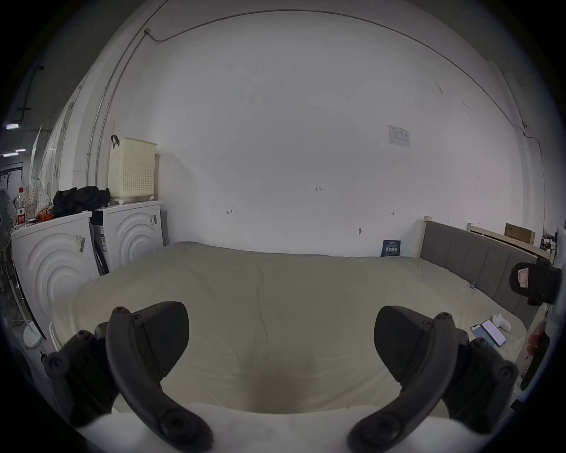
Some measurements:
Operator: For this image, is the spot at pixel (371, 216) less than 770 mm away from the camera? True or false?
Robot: False.
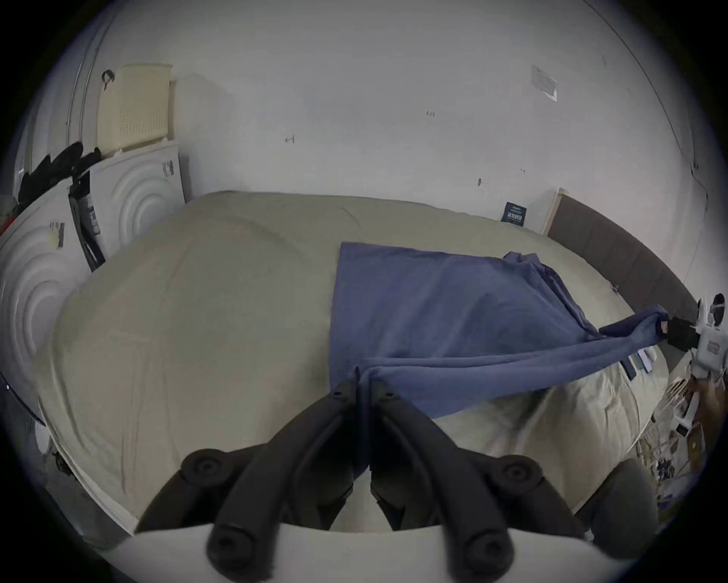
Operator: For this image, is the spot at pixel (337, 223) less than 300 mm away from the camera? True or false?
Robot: False.
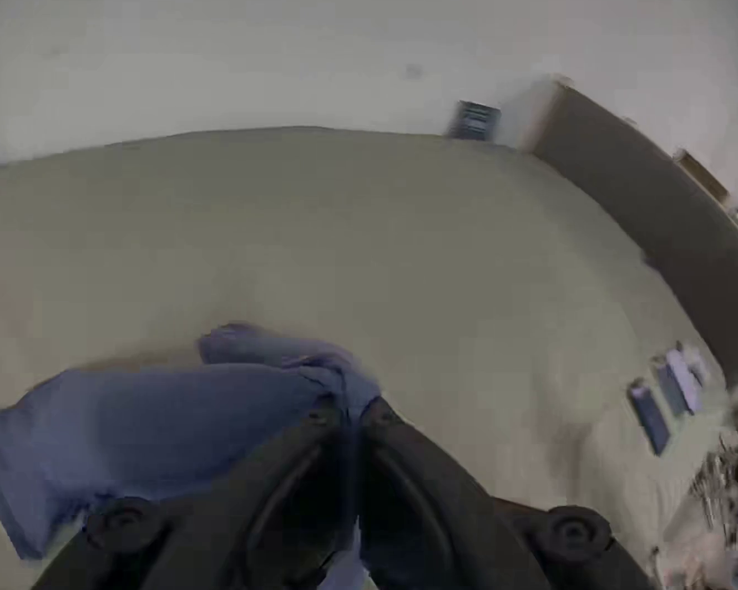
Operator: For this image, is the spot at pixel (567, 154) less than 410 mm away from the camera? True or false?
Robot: False.
